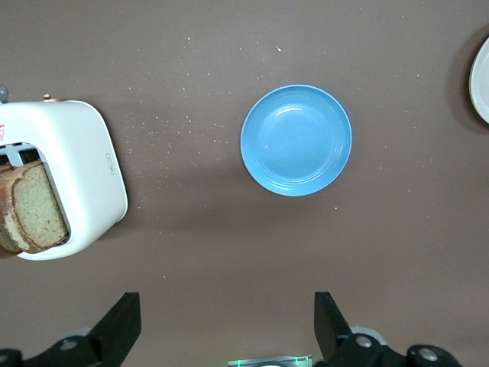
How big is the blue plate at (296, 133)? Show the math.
Real size ≈ 19.5 cm
Opposite edges: (296, 85), (296, 195)
Size in the image = 195 - 85 = 110 px
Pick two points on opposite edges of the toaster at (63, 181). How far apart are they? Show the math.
Real size ≈ 21.5 cm
Opposite edges: (48, 101), (77, 252)
Size in the image = √((77 - 48)² + (252 - 101)²) = 154 px
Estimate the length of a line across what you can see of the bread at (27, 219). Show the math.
Real size ≈ 10.0 cm
Opposite edges: (9, 172), (39, 251)
Size in the image = √((39 - 9)² + (251 - 172)²) = 85 px
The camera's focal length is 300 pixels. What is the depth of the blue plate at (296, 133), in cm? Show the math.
Depth = focal length · real size / size in the image = 300 · 19.5 / 110 = 53.2 cm
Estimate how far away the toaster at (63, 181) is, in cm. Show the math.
Depth = focal length · real size / size in the image = 300 · 21.5 / 154 = 41.9 cm
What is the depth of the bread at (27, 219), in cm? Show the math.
Depth = focal length · real size / size in the image = 300 · 10.0 / 85 = 35.3 cm
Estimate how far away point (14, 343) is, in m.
0.657
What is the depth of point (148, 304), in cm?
63.6
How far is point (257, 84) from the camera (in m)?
0.520
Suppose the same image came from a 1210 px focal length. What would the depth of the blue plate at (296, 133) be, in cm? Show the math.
Depth = focal length · real size / size in the image = 1210 · 19.5 / 110 = 214.5 cm
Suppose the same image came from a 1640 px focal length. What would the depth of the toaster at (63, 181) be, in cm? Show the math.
Depth = focal length · real size / size in the image = 1640 · 21.5 / 154 = 229.0 cm
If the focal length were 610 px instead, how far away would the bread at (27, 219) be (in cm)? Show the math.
Depth = focal length · real size / size in the image = 610 · 10.0 / 85 = 71.8 cm
